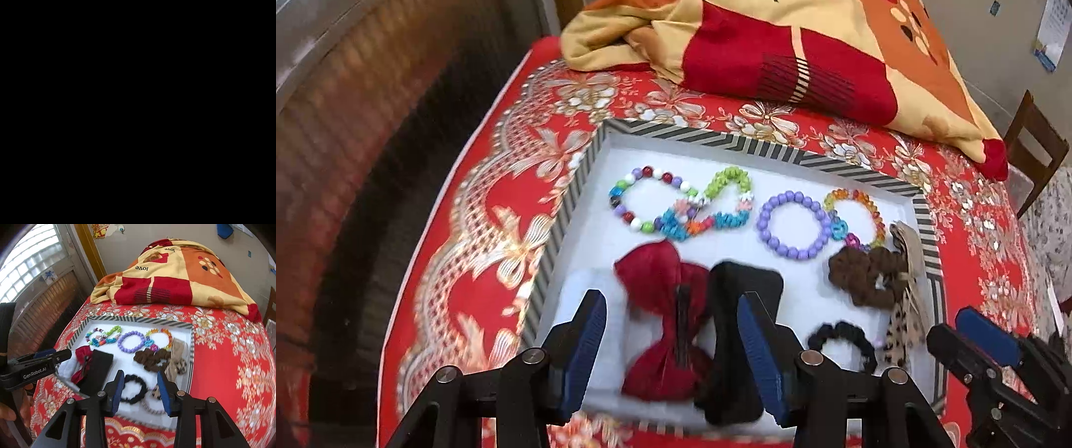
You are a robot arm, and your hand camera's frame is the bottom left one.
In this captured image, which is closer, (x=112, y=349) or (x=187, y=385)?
(x=187, y=385)

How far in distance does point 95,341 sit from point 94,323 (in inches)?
3.57

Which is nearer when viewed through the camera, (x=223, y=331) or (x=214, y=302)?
(x=223, y=331)

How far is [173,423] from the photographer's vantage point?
14.9 centimetres

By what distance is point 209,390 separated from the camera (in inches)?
6.68

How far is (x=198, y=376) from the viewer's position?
0.192 meters

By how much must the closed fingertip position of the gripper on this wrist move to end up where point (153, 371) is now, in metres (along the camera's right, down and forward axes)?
(0.028, 0.014, 0.076)

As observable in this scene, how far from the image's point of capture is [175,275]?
30.3 cm

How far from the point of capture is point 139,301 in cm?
34.1

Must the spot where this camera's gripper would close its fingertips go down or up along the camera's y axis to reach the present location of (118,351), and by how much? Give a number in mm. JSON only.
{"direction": "up", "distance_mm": 23}

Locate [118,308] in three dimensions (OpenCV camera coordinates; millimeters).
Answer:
(-78, -143, 375)

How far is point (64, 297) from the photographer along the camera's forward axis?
446 millimetres

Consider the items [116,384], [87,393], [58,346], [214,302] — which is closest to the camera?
[116,384]

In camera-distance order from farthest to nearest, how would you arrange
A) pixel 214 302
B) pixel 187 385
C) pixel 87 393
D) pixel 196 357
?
1. pixel 214 302
2. pixel 196 357
3. pixel 87 393
4. pixel 187 385

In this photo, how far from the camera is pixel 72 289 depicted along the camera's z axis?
1.572 ft

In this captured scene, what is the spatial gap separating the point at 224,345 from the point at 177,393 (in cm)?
23.6

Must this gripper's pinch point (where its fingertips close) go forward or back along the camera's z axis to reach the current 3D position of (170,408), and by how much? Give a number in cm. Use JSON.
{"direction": "back", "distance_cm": 6.1}

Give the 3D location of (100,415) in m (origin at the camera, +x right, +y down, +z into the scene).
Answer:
(-0.026, 0.047, 0.058)

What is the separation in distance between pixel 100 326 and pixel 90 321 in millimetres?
48

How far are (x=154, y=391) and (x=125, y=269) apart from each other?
30.54 inches

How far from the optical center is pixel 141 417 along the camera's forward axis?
6.68 inches

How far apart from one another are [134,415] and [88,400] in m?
0.138

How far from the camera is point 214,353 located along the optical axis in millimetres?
210

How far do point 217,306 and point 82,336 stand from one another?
46.7cm

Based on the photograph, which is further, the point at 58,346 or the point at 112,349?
the point at 58,346

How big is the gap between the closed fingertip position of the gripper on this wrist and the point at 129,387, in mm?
95

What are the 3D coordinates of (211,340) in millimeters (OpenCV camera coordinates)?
(186, -14, 229)
